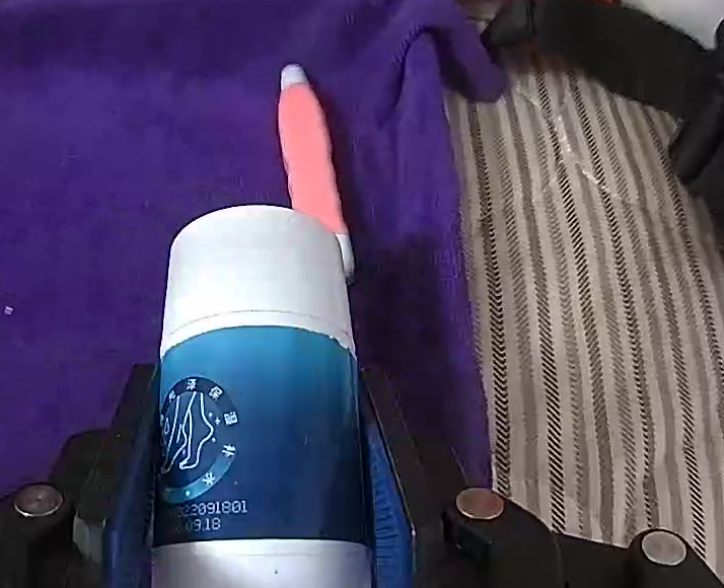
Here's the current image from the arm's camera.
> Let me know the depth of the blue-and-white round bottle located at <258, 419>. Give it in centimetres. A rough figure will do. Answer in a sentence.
Looking through the camera, the blue-and-white round bottle located at <258, 419> is about 9 centimetres away.
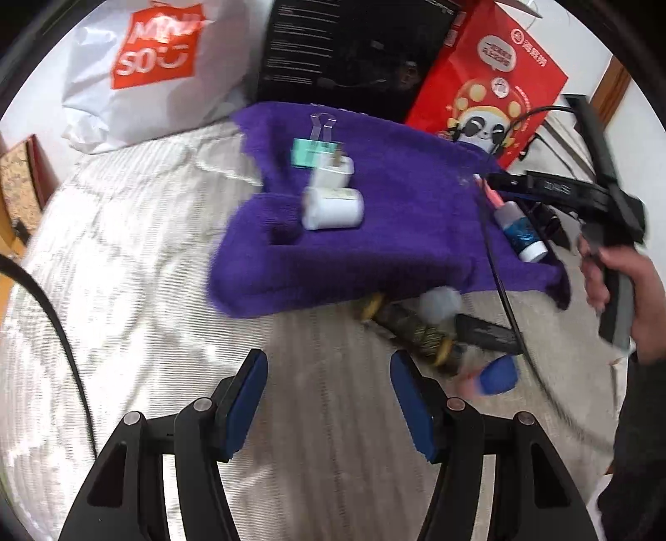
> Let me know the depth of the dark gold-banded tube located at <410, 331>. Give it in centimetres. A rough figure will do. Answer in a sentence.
Looking through the camera, the dark gold-banded tube located at <410, 331> is about 15 centimetres away.
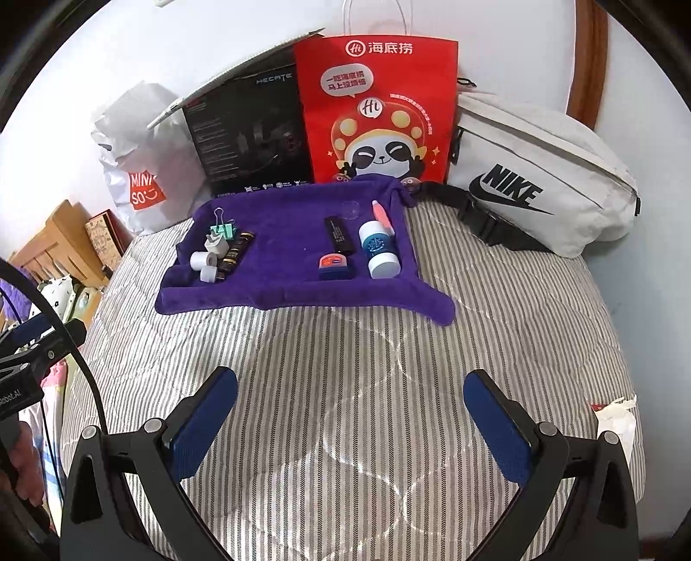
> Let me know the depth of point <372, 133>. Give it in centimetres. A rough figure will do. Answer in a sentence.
Looking through the camera, point <372, 133> is about 35 centimetres away.
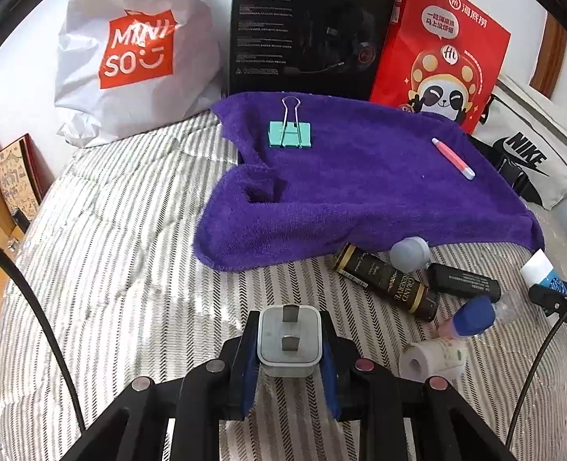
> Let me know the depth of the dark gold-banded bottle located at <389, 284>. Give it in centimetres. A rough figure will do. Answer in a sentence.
Looking through the camera, the dark gold-banded bottle located at <389, 284> is about 14 centimetres away.
